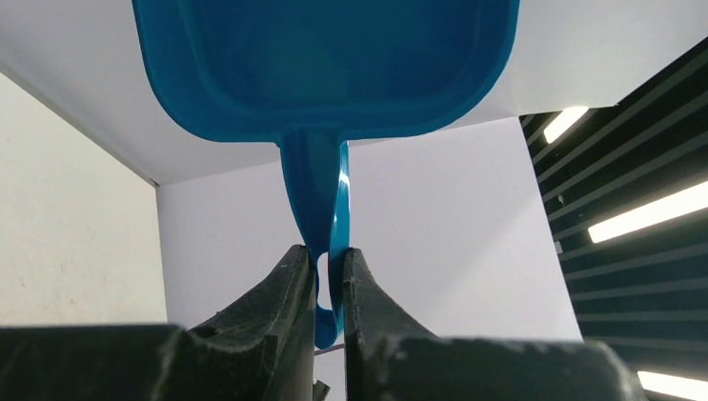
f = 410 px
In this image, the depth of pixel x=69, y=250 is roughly 0.58 metres.
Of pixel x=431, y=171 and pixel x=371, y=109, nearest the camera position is pixel x=371, y=109.
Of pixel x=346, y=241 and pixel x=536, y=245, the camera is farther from pixel x=536, y=245.
